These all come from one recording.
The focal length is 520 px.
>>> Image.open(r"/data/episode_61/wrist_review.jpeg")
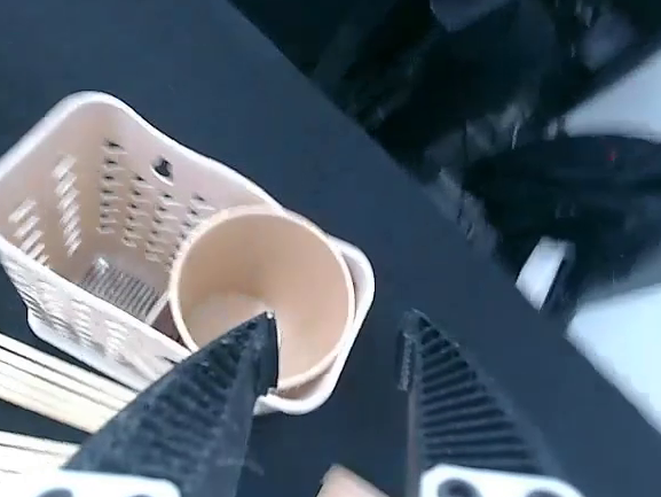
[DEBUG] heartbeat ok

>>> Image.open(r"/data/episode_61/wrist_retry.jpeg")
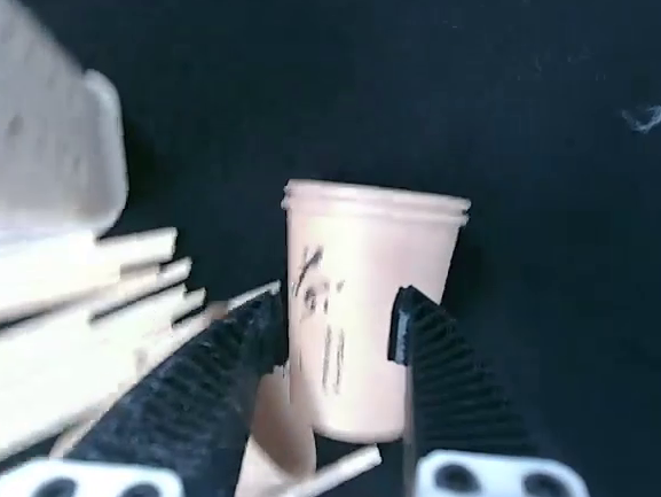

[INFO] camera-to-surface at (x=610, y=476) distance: 257mm
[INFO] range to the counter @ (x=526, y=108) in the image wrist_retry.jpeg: 255mm
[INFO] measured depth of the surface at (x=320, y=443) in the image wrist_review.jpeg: 352mm
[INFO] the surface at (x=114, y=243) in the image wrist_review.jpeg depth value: 334mm
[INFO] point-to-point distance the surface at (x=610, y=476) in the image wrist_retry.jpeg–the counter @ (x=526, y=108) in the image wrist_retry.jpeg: 182mm
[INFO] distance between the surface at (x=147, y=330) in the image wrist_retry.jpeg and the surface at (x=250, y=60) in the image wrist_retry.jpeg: 133mm
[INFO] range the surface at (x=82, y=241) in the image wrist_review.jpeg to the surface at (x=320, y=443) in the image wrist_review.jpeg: 202mm
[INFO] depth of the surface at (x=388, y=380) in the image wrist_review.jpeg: 387mm
